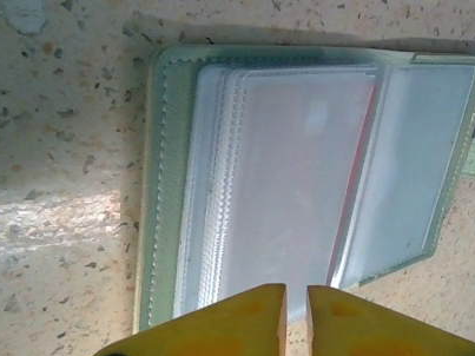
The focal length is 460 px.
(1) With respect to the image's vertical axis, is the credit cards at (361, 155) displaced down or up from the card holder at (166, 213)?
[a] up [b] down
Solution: a
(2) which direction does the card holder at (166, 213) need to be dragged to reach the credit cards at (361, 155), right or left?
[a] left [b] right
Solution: b
